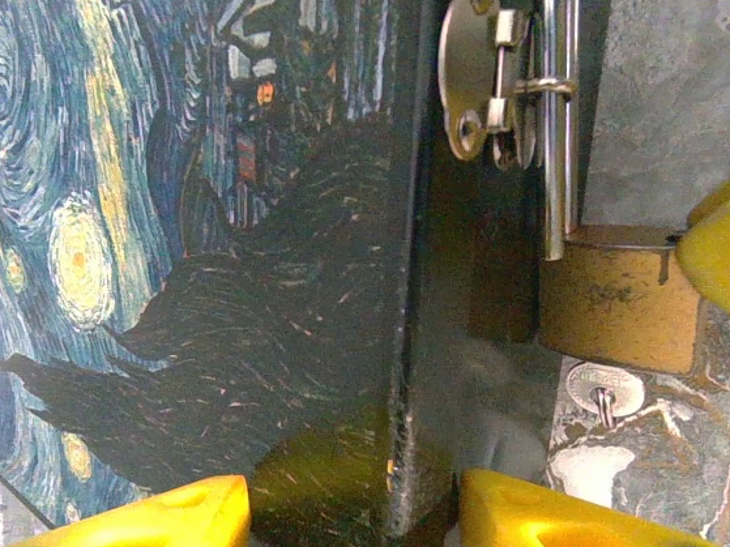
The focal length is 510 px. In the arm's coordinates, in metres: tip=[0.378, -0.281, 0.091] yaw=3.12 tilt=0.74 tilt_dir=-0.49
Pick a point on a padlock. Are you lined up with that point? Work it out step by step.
Padlock: at (617, 302)
Going straight down, the gripper lands at: (350, 501)
Error right in the picture ~ 0.033 m
Error up in the picture ~ 0.036 m
Picture right, in the arm's axes = (cos(yaw), sin(yaw)) = (cos(3.12), sin(3.12)) = (-1.000, 0.022)
Picture up, in the arm's axes = (-sin(yaw), cos(yaw)) = (-0.022, -1.000)
Move = error right * picture right + error up * picture up = 0.033 * (-1.000, 0.022) + 0.036 * (-0.022, -1.000) = (-0.034, -0.035) m
New position = tip + move = (0.378, -0.281) + (-0.034, -0.035) = (0.344, -0.316) m
Distance to move = sqrt((-0.034)**2 + (-0.035)**2) = 0.049 m
Lined up (within 0.02 m)? 0.049 >= 0.02, so no
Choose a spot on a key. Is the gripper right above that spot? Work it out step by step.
Key: at (602, 389)
Going straight down, the gripper lands at: (350, 501)
Error right in the picture ~ 0.024 m
Error up in the picture ~ 0.009 m
Picture right, in the arm's axes = (cos(yaw), sin(yaw)) = (cos(3.12), sin(3.12)) = (-1.000, 0.022)
Picture up, in the arm's axes = (-sin(yaw), cos(yaw)) = (-0.022, -1.000)
Move = error right * picture right + error up * picture up = 0.024 * (-1.000, 0.022) + 0.009 * (-0.022, -1.000) = (-0.024, -0.008) m
New position = tip + move = (0.378, -0.281) + (-0.024, -0.008) = (0.354, -0.289) m
Distance to move = sqrt((-0.024)**2 + (-0.008)**2) = 0.025 m
Lined up (within 0.02 m)? 0.025 >= 0.02, so no
